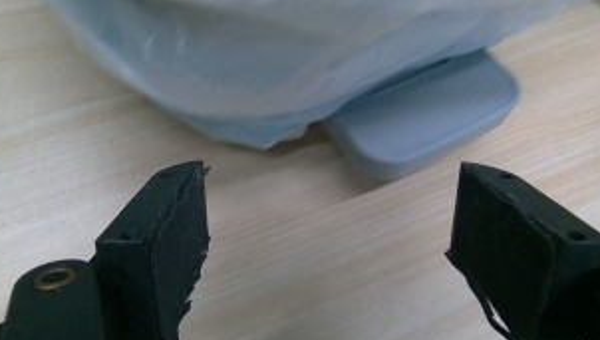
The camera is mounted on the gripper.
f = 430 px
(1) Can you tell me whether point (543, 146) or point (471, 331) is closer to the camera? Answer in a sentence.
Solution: Between point (543, 146) and point (471, 331), the one closer to the camera is point (471, 331).
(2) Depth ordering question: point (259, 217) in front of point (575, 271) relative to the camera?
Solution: No
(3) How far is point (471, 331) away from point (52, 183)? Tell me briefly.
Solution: Straight-line distance, point (471, 331) to point (52, 183): 6.0 in.
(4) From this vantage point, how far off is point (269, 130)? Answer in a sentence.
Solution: From the look of it, point (269, 130) is 5.4 in from the camera.
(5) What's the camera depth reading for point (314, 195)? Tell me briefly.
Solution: Point (314, 195) is at a depth of 6.4 in.
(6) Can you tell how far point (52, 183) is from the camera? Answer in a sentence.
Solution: Seen from the camera, point (52, 183) lies at a depth of 6.0 in.
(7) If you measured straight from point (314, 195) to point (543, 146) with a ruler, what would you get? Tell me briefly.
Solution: Between point (314, 195) and point (543, 146), the distance is 4.1 in.
